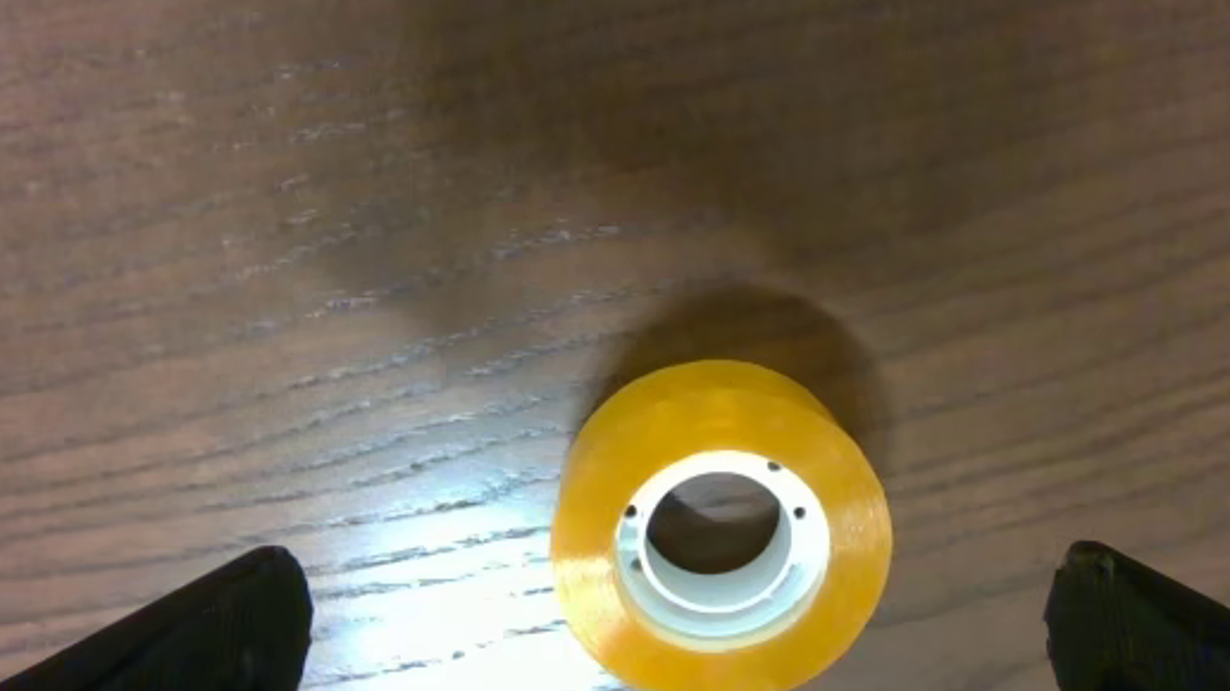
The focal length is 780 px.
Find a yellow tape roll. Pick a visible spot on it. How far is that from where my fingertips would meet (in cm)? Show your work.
Where the fingertips would meet: pixel (665, 607), depth ≈ 9.5 cm
Yellow tape roll: pixel (713, 639), depth ≈ 13.0 cm
Ahead = object depth − fingertip depth = 13.0 − 9.5 = 3.5 cm
Right of the fingertips ≈ 0.8 cm
Down from the fingertips ≈ 1.9 cm
Straight-line distance = √(ahead² + right² + down²) = √(3.5² + 0.8² + 1.9²) = 4.1 cm
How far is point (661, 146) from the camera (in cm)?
13.0
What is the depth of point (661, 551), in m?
0.14
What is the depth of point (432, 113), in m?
0.13
